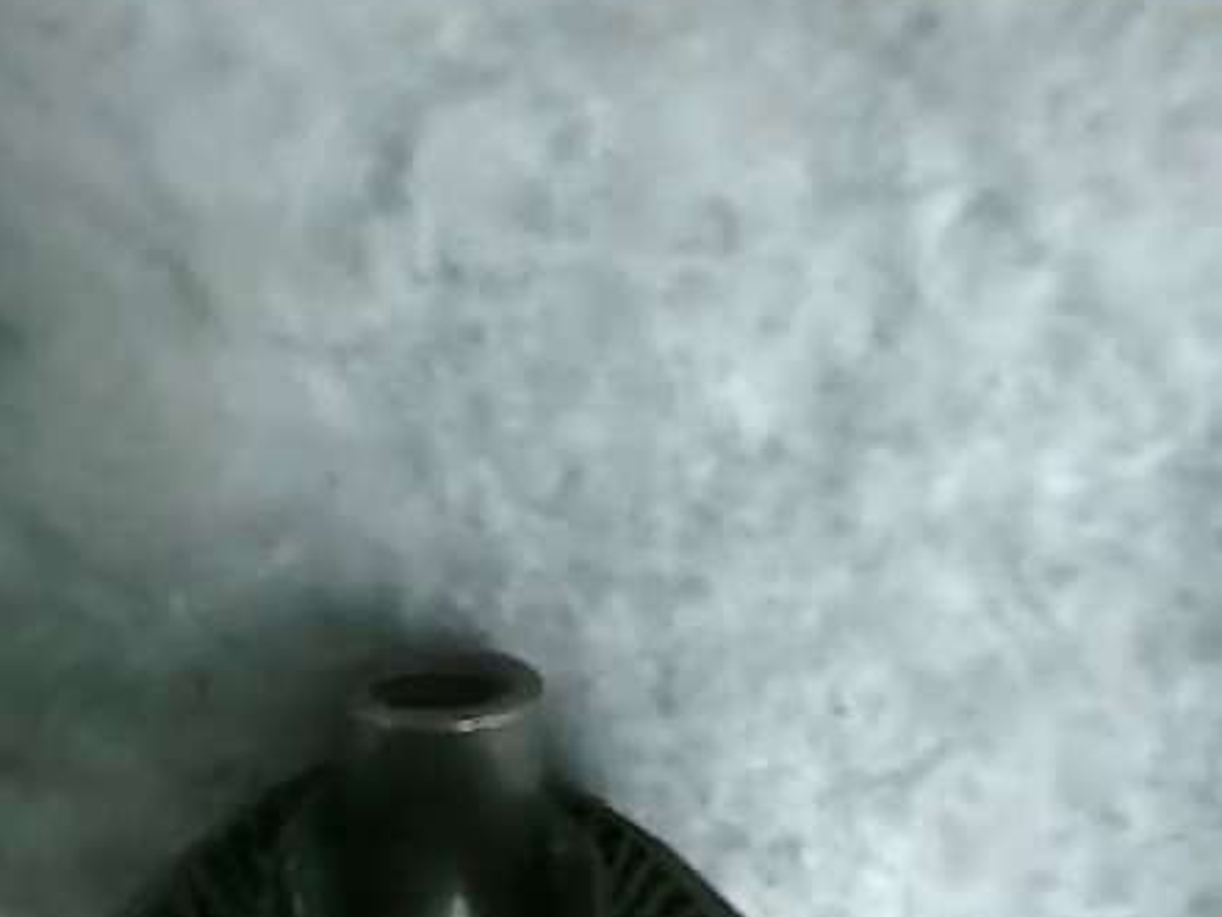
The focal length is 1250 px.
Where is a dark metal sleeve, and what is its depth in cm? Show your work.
Pixel: (439, 746)
Edge pixels: (339, 875), (541, 860)
Apparent span = sqrt((541 - 339)**2 + (875 - 860)**2) = 203 px
Real span ~ 1.7 cm
Distance from the camera = focal length * real span / apparent span = 1250 * 1.7 / 203 = 10.5 cm
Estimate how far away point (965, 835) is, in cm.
11.0
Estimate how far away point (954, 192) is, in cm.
10.2
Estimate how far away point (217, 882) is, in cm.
10.1
